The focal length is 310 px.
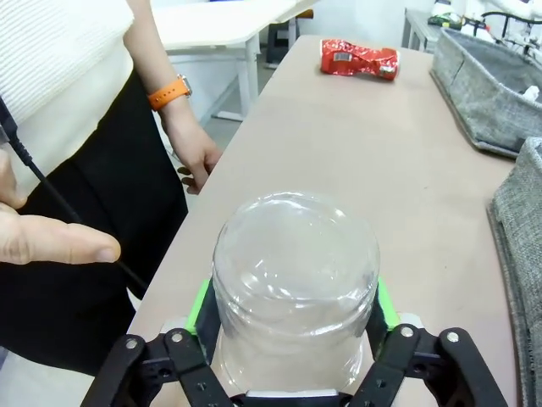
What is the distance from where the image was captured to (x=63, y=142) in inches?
8.03

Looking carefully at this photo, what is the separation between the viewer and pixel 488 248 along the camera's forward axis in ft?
0.725

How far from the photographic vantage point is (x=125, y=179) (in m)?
0.291

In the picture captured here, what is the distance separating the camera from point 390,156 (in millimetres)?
304

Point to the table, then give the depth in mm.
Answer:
(398, 170), 289 mm

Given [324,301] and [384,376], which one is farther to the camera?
[324,301]

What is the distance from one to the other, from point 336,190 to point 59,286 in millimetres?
275

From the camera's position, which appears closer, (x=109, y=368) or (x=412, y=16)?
(x=109, y=368)

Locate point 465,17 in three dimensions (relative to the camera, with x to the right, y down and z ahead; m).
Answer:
(0.987, -0.991, 1.151)

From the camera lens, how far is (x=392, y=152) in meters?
0.310

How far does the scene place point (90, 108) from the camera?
0.726 feet

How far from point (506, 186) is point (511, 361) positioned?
0.499 feet

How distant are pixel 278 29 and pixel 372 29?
3.210ft

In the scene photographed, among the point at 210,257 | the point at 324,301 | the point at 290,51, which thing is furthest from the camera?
the point at 290,51

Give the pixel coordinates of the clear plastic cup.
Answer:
[295, 264]

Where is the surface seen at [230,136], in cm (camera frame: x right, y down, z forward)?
(-29.9, -47.5, 200.3)

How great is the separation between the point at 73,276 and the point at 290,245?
9.67 inches

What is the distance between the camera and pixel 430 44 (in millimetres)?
1247

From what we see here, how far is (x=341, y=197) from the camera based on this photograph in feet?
0.863
